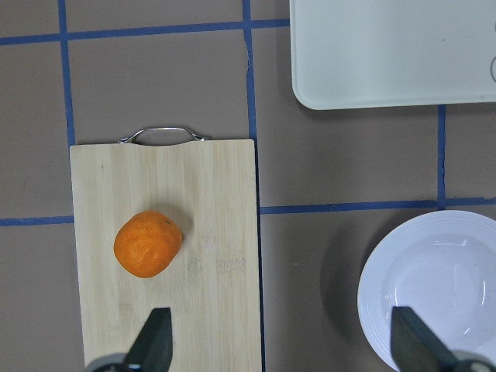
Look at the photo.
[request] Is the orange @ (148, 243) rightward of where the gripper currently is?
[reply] nope
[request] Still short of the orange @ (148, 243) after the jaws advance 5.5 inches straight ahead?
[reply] yep
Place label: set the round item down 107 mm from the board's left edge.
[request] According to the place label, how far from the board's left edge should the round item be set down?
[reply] It should be set down 107 mm from the board's left edge.
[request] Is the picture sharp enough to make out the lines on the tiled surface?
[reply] Yes, it's fairly sharp
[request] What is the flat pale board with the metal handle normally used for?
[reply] It is normally used as a surface for cutting and preparing food.
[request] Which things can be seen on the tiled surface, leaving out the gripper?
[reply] Wooden board, orange fruit, white plate, white tray
